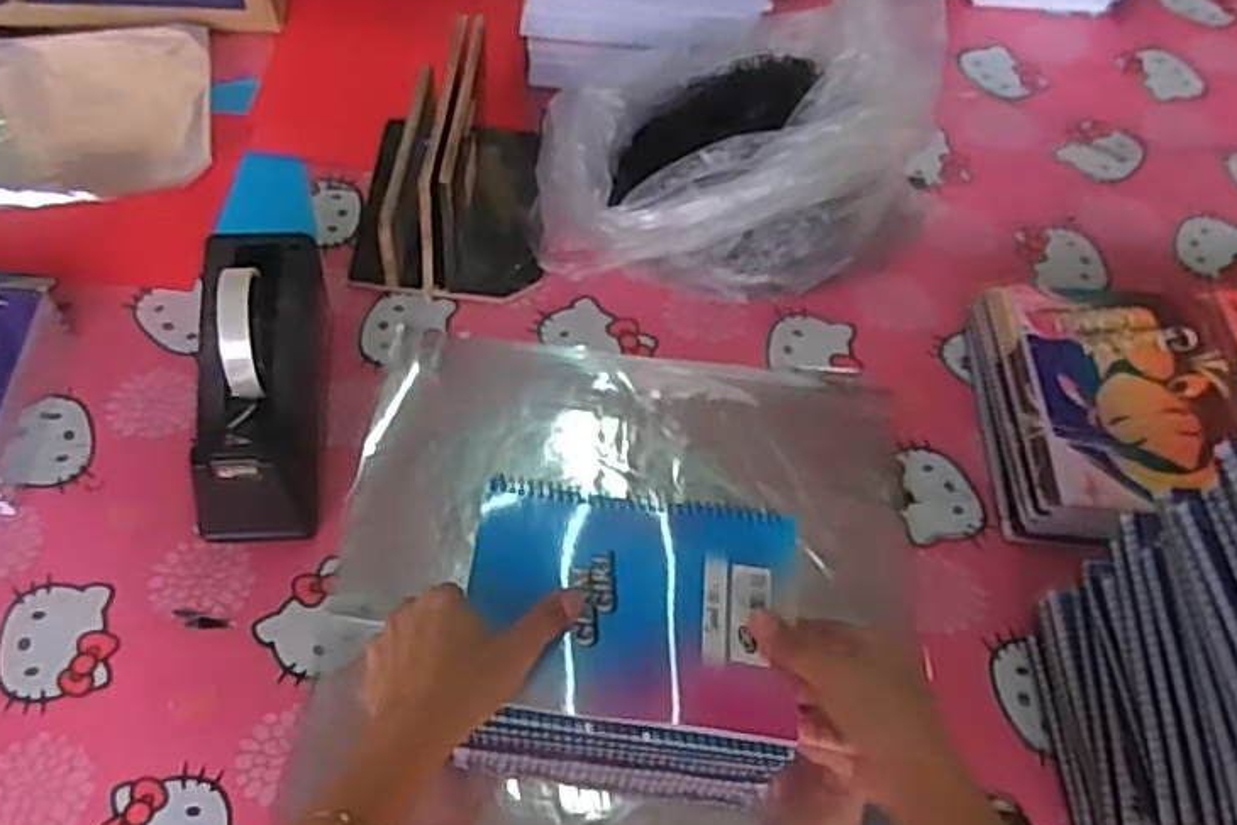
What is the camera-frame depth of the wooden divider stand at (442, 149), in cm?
76.9
